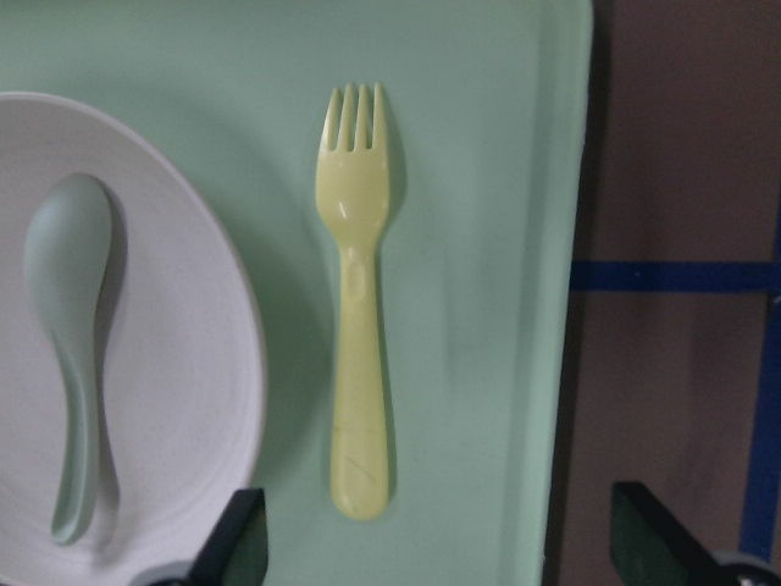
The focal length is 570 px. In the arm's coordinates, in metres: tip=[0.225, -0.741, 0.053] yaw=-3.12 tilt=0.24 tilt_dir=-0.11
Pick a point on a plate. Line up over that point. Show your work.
Plate: pixel (184, 368)
Going straight down, the gripper lands at: (457, 445)
Error right in the picture ≈ -0.106 m
Error up in the picture ≈ 0.026 m
Picture right, in the arm's axes = (cos(yaw), sin(yaw)) = (cos(-3.12), sin(-3.12)) = (-1.000, -0.022)
Picture up, in the arm's axes = (-sin(yaw), cos(yaw)) = (0.022, -1.000)
Move = error right · picture right + error up · picture up = -0.106 · (-1.000, -0.022) + 0.026 · (0.022, -1.000) = (0.107, -0.024) m
Target = tip + move = (0.225, -0.741) + (0.107, -0.024) = (0.332, -0.765) m
Distance to move = √(0.107² + (-0.024)²) = 0.110 m
Lined up before the move (within 0.02 m)? 0.110 ≥ 0.02, so no
